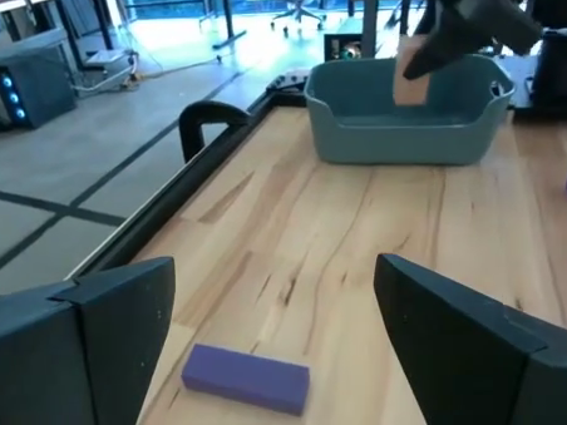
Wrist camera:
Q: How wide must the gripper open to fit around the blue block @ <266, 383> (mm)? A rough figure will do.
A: approx. 26 mm
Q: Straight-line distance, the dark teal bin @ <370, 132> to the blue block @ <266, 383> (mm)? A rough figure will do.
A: approx. 283 mm
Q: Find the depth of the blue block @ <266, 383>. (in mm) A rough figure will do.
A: approx. 239 mm
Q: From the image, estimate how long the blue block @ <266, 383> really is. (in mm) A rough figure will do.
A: approx. 76 mm
